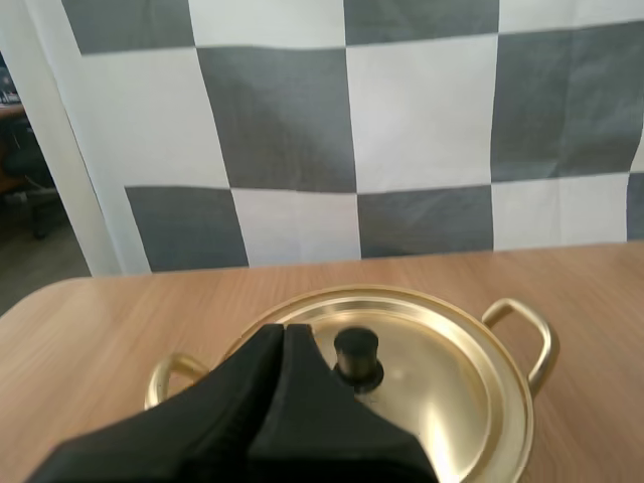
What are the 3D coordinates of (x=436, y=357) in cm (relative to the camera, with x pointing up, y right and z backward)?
(-6.8, 6.3, -22.8)

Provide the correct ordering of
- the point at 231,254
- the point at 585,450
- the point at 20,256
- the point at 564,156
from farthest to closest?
1. the point at 20,256
2. the point at 231,254
3. the point at 564,156
4. the point at 585,450

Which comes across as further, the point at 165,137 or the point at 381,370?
the point at 165,137

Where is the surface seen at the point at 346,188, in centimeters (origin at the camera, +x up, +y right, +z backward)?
(6.0, 2.0, -44.9)

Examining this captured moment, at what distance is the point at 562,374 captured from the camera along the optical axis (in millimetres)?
291

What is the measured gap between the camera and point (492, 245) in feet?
1.52

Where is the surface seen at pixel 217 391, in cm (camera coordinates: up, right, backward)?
(-2.9, -2.2, -7.5)

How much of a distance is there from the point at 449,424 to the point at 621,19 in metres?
0.44

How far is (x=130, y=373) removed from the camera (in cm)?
32.8

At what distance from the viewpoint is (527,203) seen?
0.45 meters

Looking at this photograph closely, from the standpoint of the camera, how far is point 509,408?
0.19 m

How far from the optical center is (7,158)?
2392 millimetres

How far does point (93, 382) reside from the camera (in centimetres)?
32.2

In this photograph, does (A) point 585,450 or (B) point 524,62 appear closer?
(A) point 585,450

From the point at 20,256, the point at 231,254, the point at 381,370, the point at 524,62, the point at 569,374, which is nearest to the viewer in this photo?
the point at 381,370

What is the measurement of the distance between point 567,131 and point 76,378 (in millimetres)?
543

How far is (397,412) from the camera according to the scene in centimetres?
19.3

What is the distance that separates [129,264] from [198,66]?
12.25 inches

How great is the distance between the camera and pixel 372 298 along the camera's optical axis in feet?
0.90

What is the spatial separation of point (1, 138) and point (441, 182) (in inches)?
126.89

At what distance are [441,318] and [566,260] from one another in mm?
264

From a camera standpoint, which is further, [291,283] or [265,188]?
[265,188]

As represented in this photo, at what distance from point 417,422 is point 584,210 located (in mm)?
387
